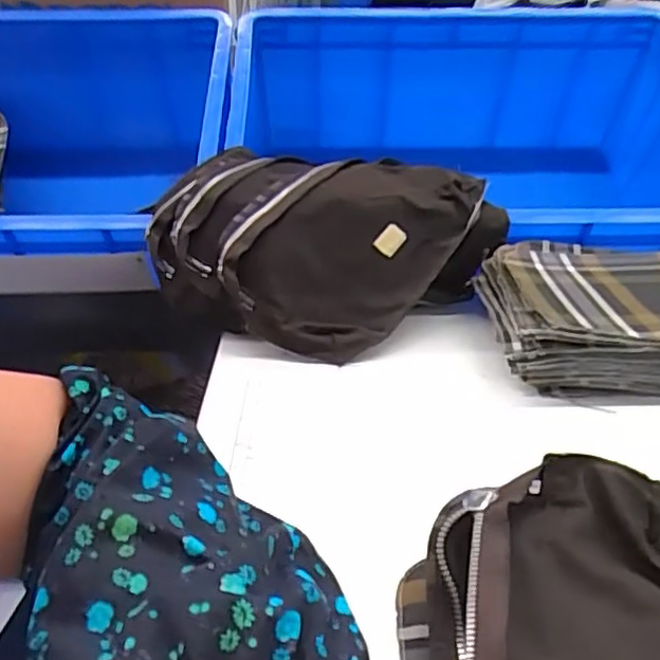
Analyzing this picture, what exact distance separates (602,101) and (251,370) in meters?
0.642

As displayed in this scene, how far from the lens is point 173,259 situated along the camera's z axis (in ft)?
1.793

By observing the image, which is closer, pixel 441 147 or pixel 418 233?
pixel 418 233

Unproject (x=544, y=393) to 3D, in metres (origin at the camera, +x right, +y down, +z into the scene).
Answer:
(0.157, 0.047, 0.486)

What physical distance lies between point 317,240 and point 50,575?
0.351 m

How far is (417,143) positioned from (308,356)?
1.693 feet

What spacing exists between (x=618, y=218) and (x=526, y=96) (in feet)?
1.153

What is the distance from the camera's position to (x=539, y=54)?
833 mm

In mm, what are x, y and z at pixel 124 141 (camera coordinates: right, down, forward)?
(-269, -247, 865)

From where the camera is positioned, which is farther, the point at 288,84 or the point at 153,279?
the point at 288,84

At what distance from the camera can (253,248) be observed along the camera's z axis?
539 mm

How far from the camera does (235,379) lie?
535 millimetres

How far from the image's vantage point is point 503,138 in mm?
933

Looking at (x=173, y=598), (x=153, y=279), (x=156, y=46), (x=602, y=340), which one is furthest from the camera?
(x=156, y=46)

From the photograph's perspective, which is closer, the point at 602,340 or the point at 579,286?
the point at 602,340

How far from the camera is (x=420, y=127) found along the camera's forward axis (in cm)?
90.7

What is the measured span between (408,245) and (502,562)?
334 millimetres

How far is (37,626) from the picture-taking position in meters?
0.249

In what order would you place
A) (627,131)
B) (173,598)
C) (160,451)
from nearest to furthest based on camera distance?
1. (173,598)
2. (160,451)
3. (627,131)

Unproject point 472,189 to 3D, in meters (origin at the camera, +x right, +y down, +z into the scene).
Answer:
(0.130, -0.128, 0.606)

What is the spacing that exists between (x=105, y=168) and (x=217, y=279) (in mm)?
425

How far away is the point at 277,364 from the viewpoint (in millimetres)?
527

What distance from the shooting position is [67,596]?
0.832ft
